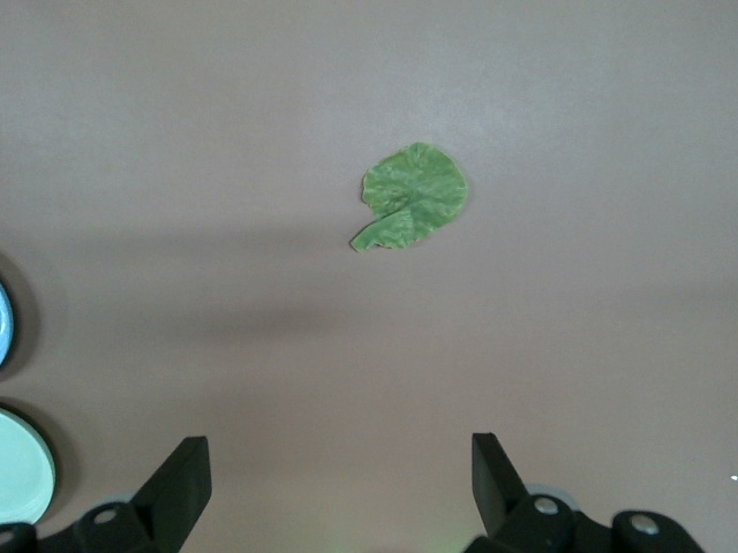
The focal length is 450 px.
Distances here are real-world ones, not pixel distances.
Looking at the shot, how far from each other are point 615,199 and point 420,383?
1.040ft

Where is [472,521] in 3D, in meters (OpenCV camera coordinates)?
(0.140, 0.337, 0.614)

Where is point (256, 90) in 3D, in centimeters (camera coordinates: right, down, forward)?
(-12.4, -20.3, 48.0)

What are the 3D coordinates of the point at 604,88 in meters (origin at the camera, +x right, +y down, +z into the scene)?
(0.254, -0.207, 0.481)

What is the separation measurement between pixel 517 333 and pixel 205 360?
15.25 inches

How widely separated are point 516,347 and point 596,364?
107mm

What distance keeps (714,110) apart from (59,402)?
0.856m

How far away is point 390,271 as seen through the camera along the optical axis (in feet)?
1.734

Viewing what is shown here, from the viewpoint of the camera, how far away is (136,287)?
0.532 metres

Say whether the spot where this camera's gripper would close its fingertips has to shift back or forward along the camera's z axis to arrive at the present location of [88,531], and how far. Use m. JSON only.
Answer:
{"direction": "back", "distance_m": 0.066}

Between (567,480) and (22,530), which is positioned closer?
(22,530)

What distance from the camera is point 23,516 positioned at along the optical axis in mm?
588

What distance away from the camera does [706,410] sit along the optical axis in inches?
22.68

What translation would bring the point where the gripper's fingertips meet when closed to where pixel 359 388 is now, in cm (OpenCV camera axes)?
(-0.5, 8.0, 40.1)

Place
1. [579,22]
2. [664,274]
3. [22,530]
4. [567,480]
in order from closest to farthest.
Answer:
[22,530], [579,22], [664,274], [567,480]

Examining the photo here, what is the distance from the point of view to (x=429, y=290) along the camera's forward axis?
0.535 metres

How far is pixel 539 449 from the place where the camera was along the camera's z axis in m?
0.588

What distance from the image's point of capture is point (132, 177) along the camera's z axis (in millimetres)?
502

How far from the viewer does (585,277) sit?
20.95 inches

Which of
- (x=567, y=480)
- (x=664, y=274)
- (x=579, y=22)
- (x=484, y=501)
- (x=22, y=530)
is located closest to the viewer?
(x=22, y=530)

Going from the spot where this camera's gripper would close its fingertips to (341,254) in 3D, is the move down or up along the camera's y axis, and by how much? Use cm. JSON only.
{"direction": "up", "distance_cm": 8.8}

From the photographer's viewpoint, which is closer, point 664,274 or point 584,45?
point 584,45

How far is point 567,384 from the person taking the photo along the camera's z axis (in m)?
0.565

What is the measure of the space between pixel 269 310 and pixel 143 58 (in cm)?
30.7

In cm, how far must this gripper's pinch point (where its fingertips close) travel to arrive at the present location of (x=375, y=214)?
37.3

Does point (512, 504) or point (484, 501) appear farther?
point (484, 501)

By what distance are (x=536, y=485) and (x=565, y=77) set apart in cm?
51.4
